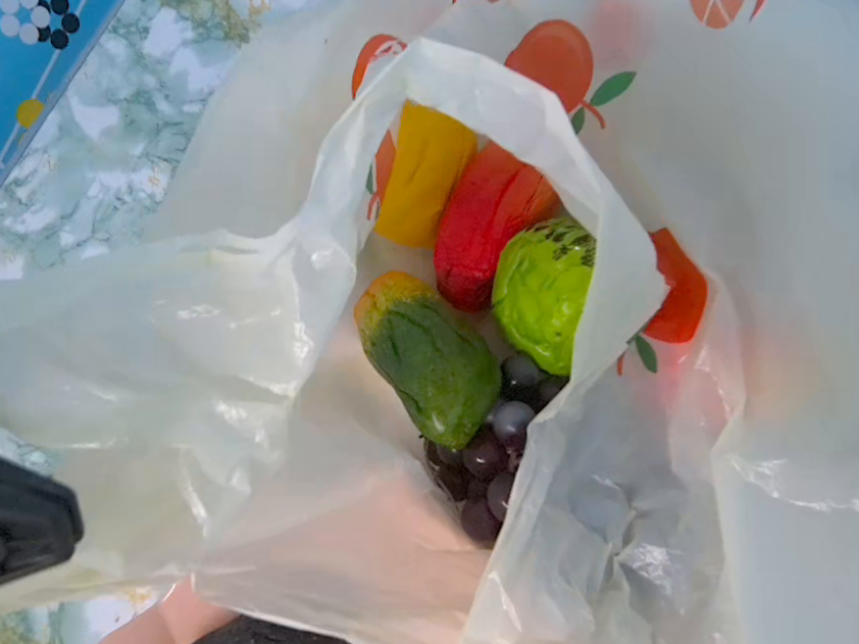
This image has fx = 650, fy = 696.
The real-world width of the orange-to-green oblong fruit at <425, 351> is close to 0.04 metres.
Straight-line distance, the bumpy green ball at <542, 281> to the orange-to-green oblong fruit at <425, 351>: 0.06 metres.
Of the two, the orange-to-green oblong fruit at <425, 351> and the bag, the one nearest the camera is the bag.
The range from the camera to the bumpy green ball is 0.29 metres.
